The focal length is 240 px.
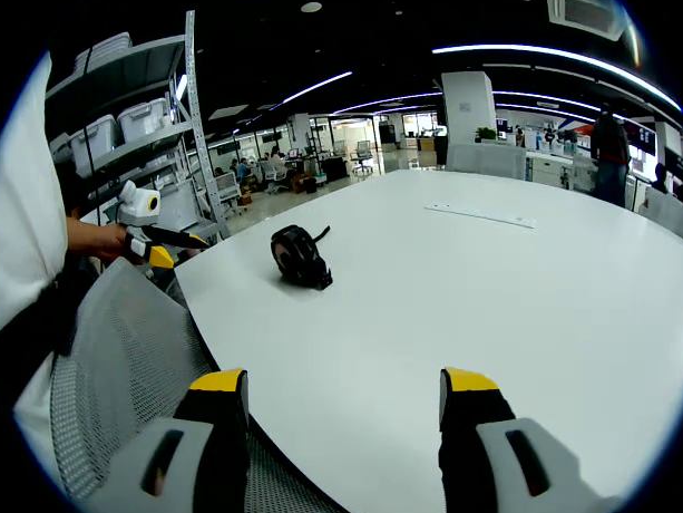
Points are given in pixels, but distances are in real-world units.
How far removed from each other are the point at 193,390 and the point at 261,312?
0.259 m

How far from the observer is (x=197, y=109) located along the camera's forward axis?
0.788 m

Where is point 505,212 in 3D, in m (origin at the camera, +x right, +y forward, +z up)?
(0.413, 0.487, 0.114)

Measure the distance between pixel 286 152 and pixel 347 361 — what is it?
5970 millimetres

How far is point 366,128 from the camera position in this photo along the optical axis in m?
5.196

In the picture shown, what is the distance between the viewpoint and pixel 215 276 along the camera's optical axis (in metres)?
0.452

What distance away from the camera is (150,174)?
1.579 metres

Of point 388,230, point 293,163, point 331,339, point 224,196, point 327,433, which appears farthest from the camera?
point 293,163

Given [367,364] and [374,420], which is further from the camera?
[367,364]

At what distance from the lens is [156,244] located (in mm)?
283

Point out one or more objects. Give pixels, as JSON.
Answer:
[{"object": "grey mesh chair", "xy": [120, 376]}]

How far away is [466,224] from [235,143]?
5.933 meters

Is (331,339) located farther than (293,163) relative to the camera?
No

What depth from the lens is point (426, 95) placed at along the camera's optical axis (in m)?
4.490

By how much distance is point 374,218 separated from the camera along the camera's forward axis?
1.888ft

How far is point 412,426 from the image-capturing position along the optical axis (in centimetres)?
14.6

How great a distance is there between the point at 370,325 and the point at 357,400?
98 mm

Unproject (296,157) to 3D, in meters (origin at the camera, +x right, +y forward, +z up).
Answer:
(-0.988, 4.845, 2.181)
